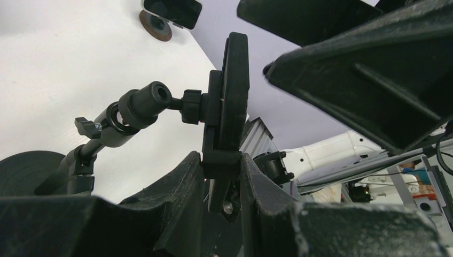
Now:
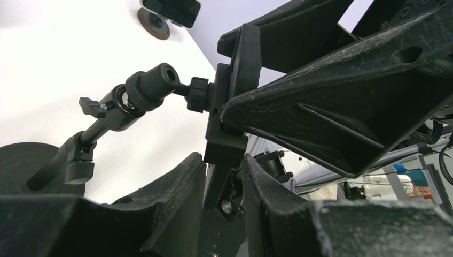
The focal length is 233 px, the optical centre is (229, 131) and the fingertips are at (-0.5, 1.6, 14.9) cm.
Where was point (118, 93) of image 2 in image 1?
[112, 111]
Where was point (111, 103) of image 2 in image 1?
[106, 122]
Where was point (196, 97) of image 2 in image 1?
[190, 110]
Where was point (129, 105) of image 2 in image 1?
[123, 123]
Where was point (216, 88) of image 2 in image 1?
[209, 100]
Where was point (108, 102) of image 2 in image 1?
[103, 120]
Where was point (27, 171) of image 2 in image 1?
[34, 180]
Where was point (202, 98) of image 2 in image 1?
[196, 112]
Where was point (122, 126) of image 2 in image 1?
[118, 143]
